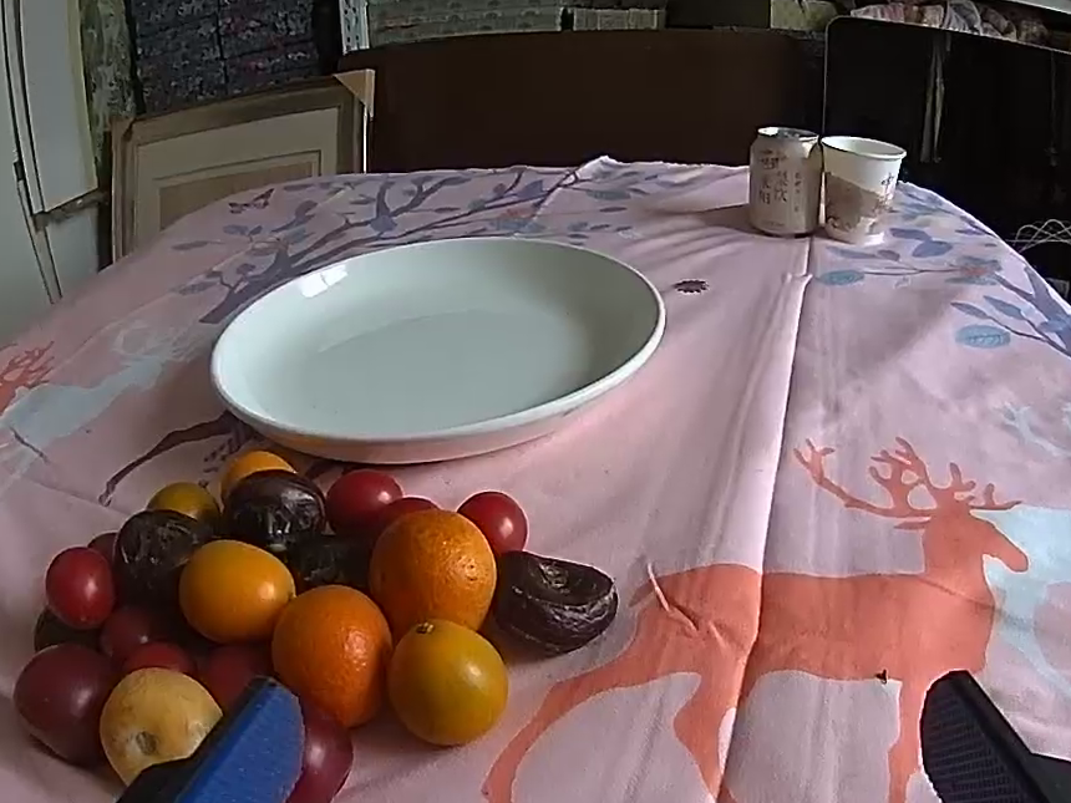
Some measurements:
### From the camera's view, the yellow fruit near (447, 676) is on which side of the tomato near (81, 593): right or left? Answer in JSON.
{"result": "right"}

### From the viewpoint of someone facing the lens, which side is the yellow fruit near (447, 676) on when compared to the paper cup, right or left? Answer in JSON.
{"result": "right"}

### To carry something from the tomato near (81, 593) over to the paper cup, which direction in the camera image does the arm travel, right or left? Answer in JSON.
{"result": "right"}

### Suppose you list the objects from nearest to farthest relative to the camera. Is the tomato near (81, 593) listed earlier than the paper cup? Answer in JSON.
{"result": "yes"}

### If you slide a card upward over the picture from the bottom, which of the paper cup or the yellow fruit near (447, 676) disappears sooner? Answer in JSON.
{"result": "the yellow fruit"}

